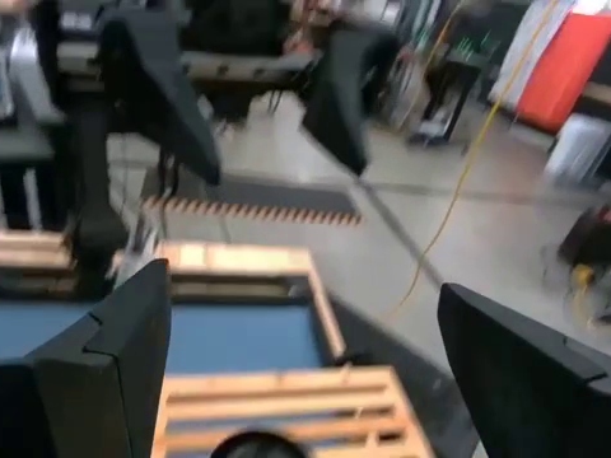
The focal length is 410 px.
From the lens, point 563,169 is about 5.072 m away.
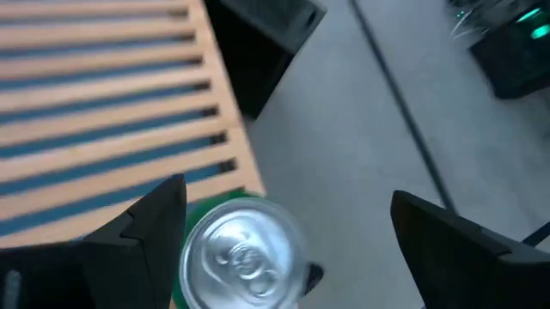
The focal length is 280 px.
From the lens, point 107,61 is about 0.244 m away.
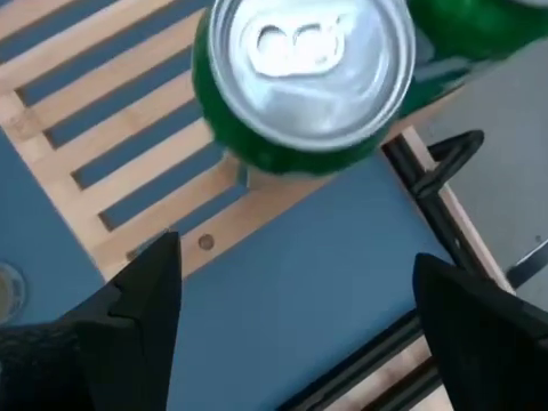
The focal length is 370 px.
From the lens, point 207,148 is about 0.217 m away.
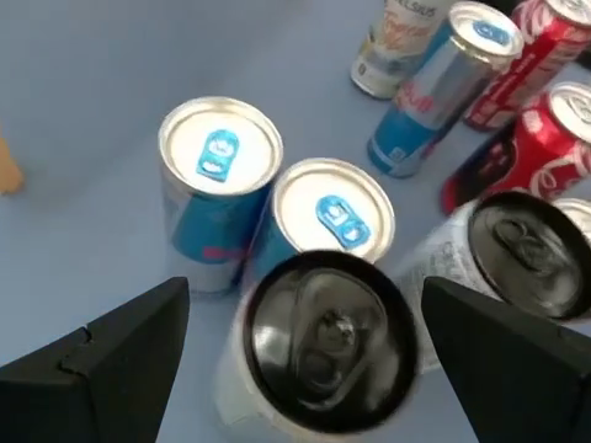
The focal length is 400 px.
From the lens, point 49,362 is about 0.058 m away.
